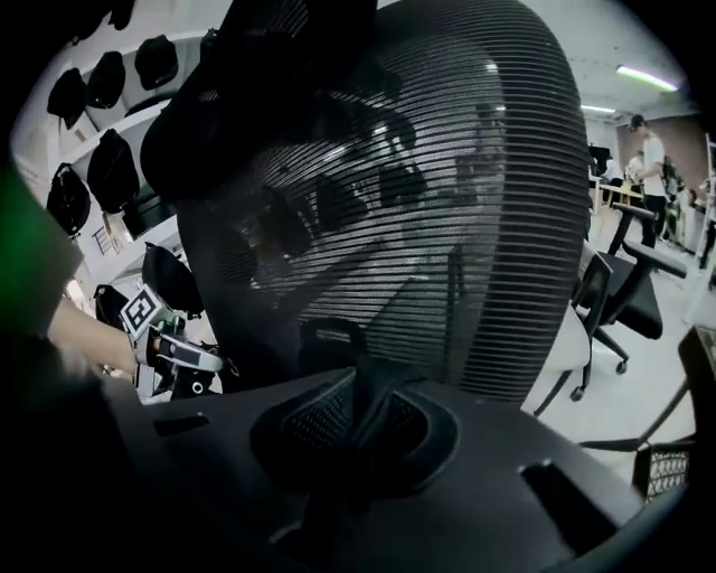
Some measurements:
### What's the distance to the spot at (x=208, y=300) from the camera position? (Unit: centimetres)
About 23.6 cm.

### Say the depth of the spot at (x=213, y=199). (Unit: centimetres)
17.3 cm from the camera.

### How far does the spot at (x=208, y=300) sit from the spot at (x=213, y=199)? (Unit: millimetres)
approx 171 mm

